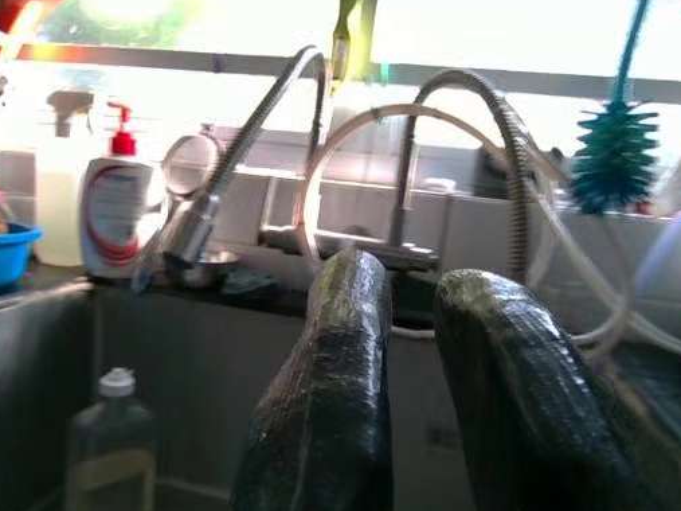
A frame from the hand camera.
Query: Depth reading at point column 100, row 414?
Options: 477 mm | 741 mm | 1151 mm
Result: 477 mm
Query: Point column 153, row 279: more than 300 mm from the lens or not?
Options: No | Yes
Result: Yes
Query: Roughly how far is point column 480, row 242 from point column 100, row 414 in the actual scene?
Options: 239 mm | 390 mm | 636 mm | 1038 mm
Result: 390 mm
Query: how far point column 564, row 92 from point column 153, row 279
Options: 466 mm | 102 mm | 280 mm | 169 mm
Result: 466 mm
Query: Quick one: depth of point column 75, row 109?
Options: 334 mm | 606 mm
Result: 606 mm
